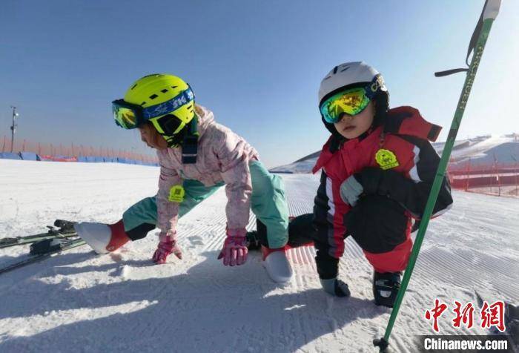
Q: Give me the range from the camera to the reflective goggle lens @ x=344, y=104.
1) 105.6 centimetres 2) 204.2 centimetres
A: 1
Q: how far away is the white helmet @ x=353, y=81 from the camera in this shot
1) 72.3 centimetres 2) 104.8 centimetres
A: 2
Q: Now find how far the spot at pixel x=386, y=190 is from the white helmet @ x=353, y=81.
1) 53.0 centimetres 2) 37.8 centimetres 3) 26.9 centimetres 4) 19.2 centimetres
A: 2
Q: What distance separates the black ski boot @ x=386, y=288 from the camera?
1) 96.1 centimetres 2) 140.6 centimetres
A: 1
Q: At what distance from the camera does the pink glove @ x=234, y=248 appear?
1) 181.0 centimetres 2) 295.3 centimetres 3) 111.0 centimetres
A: 3
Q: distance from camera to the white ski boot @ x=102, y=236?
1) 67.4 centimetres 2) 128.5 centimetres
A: 2
